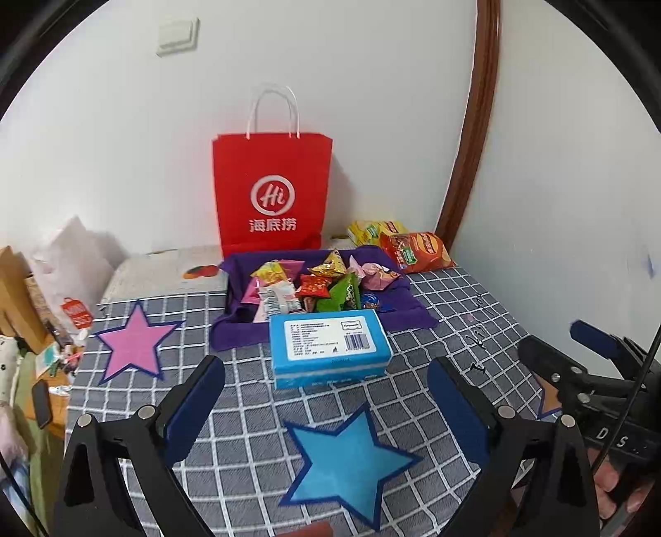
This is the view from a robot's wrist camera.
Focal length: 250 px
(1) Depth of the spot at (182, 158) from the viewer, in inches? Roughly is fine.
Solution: About 17 inches.
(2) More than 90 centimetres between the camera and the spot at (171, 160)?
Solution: No.
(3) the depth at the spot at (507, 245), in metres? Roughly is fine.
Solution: About 0.60 metres.
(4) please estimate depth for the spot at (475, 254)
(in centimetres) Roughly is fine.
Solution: About 72 centimetres.
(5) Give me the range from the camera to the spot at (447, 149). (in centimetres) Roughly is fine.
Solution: About 63 centimetres.
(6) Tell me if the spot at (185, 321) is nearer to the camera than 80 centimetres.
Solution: Yes.
